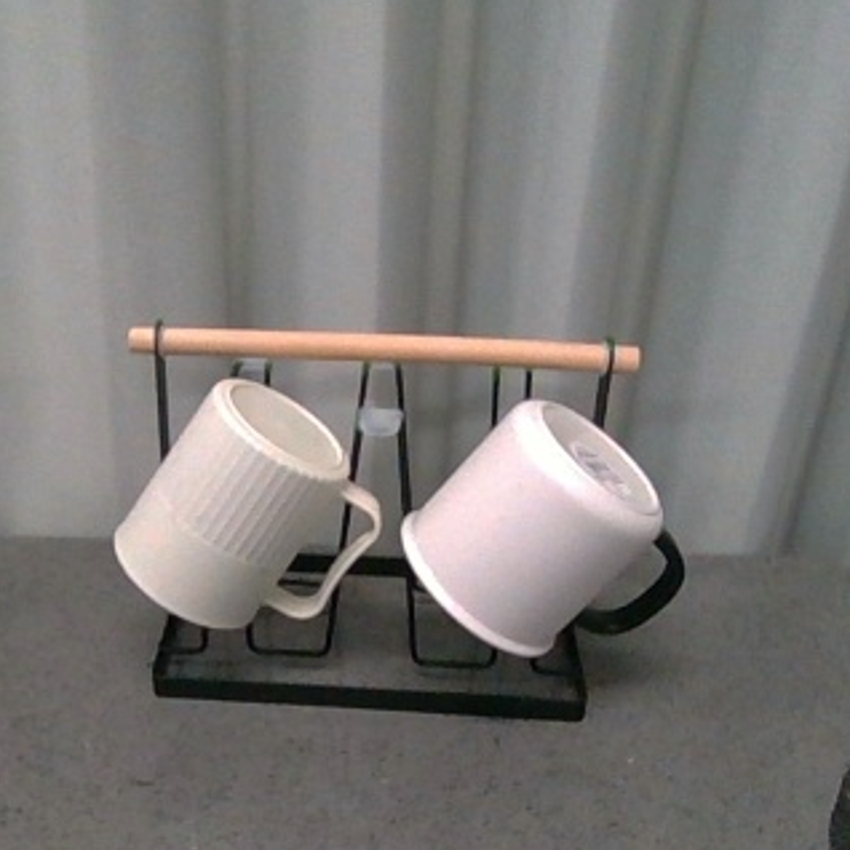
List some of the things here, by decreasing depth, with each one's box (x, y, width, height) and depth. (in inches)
1. black metal mug rack: [131, 321, 508, 401], 22.6 in
2. white mug: [115, 377, 267, 251], 18.5 in
3. white mug: [401, 398, 283, 260], 18.3 in

